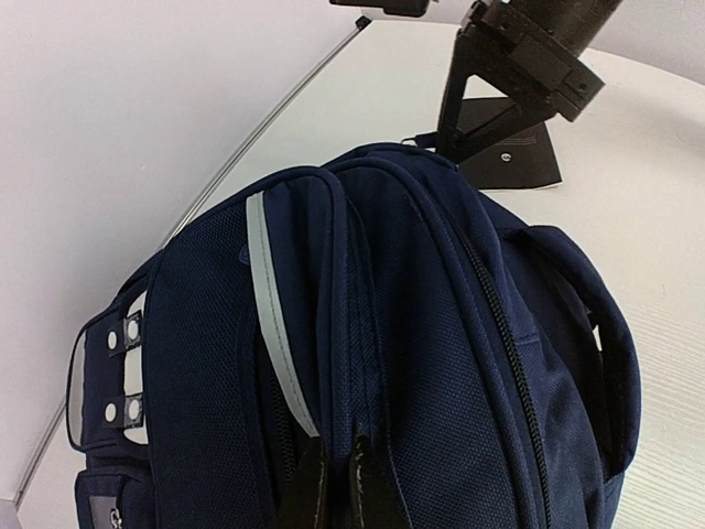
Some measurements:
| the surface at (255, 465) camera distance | 10 cm. |
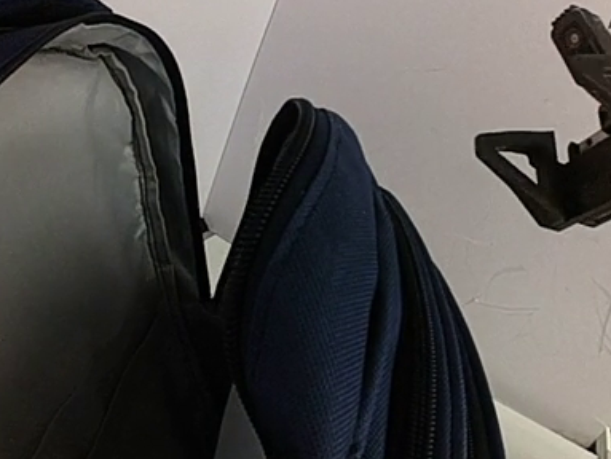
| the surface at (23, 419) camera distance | 22 cm. |
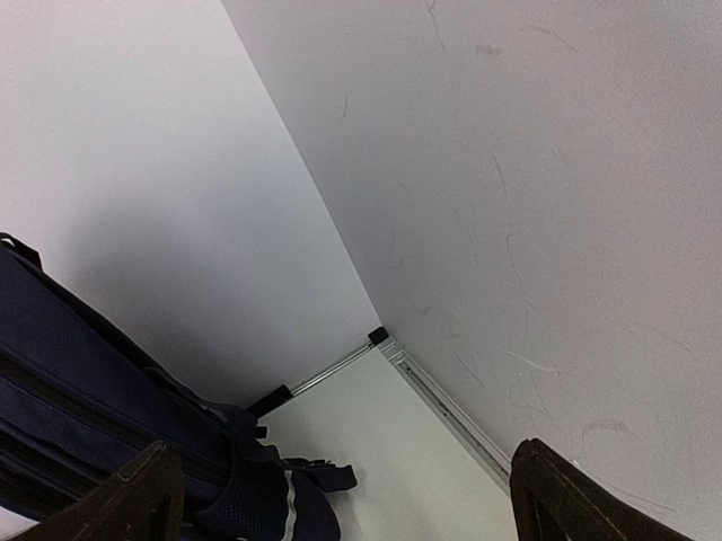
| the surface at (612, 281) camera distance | 13 cm. |
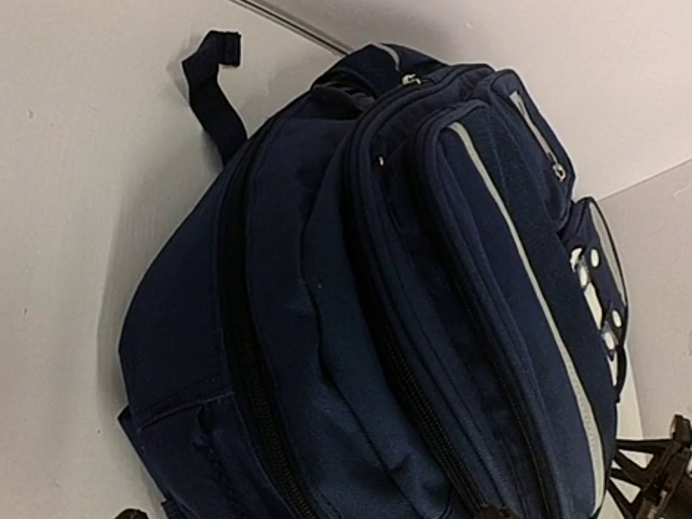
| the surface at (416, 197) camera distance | 18 cm. |
